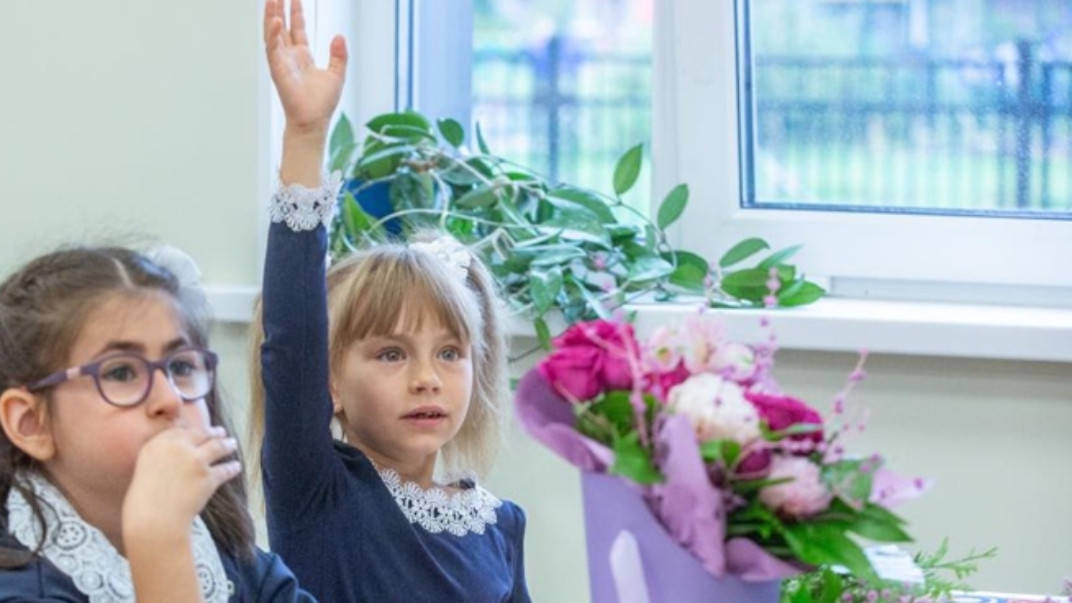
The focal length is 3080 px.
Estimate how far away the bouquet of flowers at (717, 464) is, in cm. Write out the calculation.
Edges: (561, 334), (874, 575)
True size ≈ 27.9 cm
Size in pixels = √((874 − 561)² + (575 − 334)²) = 395 px
Distance from the camera = focal length × true size ÷ size in pixels = 3080 × 27.9 ÷ 395 = 217.5 cm
